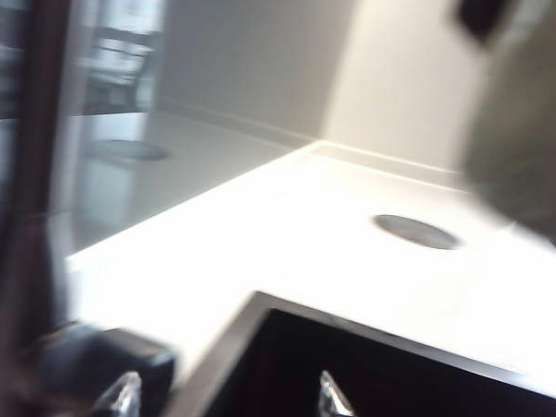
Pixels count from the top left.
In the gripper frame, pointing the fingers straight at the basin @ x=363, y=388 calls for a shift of 9.8 cm to the right and 25.6 cm down.
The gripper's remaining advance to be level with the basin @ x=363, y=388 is 21.2 cm.
